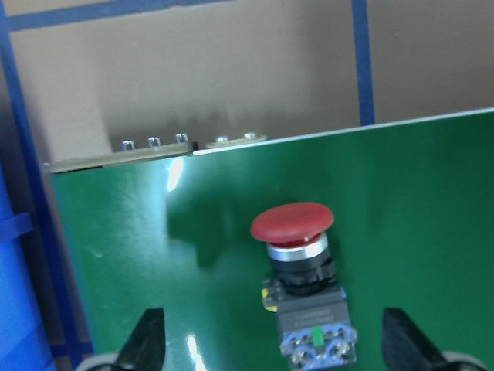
How far above or below the gripper's pointing line does the red button seen at (290, 222) sit in the in-hand camera?
Answer:
I'd say 38 mm up.
From the tips of the fingers, how far forward along the approach axis is the red button seen at (290, 222)?
Answer:
22 mm ahead.
In which direction and by how much should the end effector translate sideways to align with the red button seen at (290, 222)?
Answer:
Best guess: 8 mm to the right.
